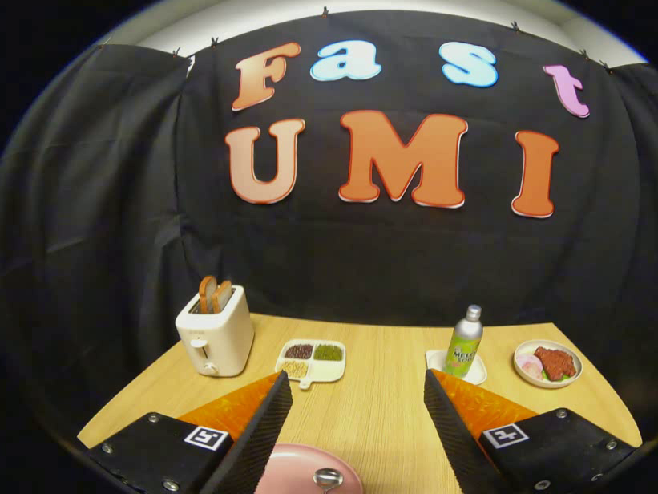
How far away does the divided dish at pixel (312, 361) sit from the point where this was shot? 55.8 cm
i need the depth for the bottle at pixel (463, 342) 42.4 cm
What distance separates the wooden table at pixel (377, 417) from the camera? 38.0 cm
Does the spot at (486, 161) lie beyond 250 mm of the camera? yes
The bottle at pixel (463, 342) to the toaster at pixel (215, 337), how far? 49.3 cm
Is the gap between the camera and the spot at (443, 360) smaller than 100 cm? yes
